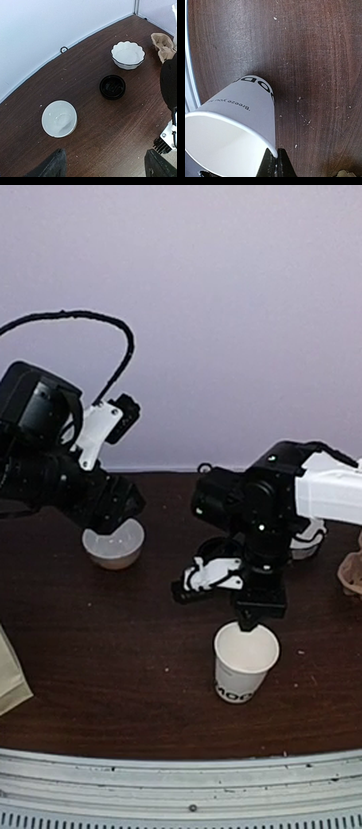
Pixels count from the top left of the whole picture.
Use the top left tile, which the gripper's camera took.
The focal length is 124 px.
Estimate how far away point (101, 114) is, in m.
0.414
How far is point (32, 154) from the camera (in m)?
0.358
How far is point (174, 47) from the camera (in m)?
0.520
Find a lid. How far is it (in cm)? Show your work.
Position in the image: (113, 87)
Endpoints: (99, 87), (125, 87)
Apparent span = 125 - 99 = 26 px
Actual span: about 8.9 cm
Depth = focal length * actual span / apparent span = 124 * 8.9 / 26 = 42.4 cm
